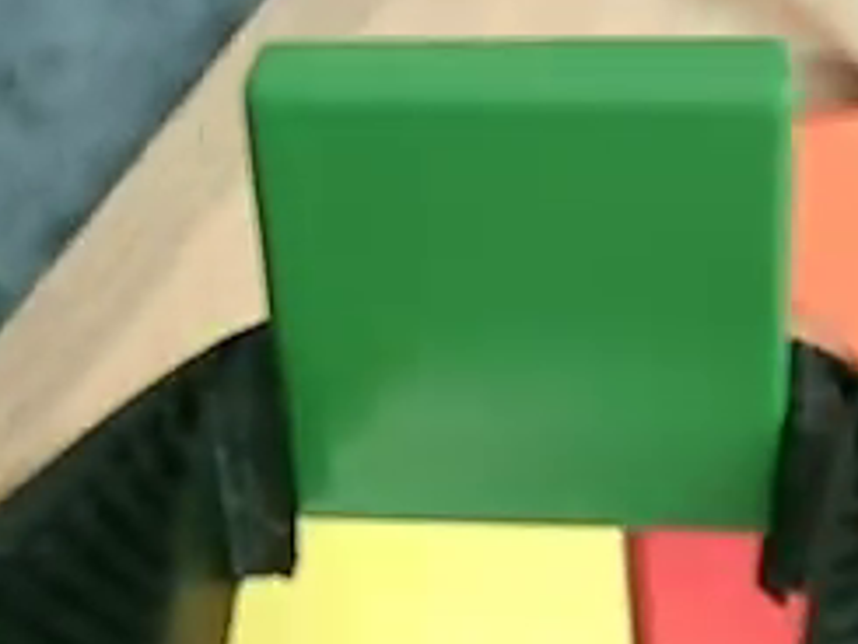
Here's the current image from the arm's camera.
Query: How much jaw opening does the green square require (mm)? A rough figure will do.
Result: ~35 mm
Query: please estimate depth for the green square
[mm] A rough figure will do.
Result: ~105 mm
